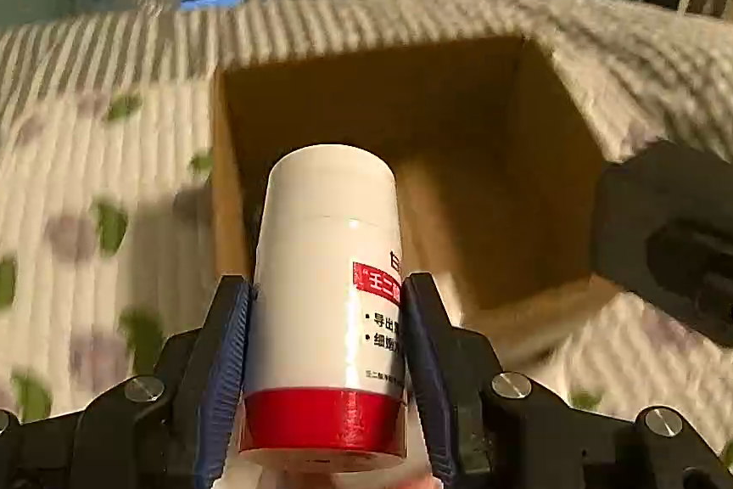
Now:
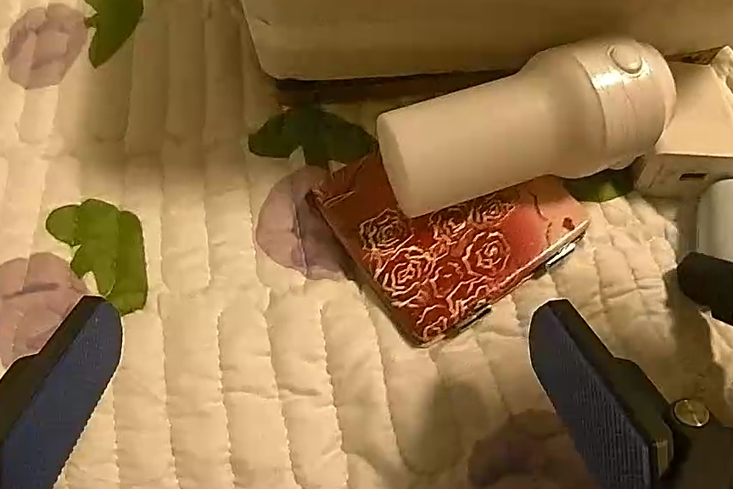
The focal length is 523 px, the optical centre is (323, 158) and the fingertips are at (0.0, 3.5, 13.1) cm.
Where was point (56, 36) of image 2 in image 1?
[104, 353]
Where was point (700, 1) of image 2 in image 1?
[538, 338]
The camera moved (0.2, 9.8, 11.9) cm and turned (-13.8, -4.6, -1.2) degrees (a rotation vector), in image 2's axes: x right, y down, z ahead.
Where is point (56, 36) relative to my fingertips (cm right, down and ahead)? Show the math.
In image 1: (104, 353)
Lens distortion: too large to triangulate
Estimated depth ≈ 19.8 cm
Right of the camera ≈ -11.4 cm
Down from the camera ≈ -5.2 cm
Offset = (right, down, depth) − fingertips = (-11.4, -5.2, 19.8) − (0.0, 3.5, 13.1) = (-11.4, -8.7, 6.7) cm
Is that point where the fingertips would close? no
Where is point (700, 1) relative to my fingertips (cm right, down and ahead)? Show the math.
In image 1: (538, 338)
Lens distortion: too large to triangulate
Estimated depth ≈ 14.9 cm
Right of the camera ≈ 13.9 cm
Down from the camera ≈ -5.8 cm
Offset = (right, down, depth) − fingertips = (13.9, -5.8, 14.9) − (0.0, 3.5, 13.1) = (13.9, -9.3, 1.8) cm
Is that point where the fingertips would close? no
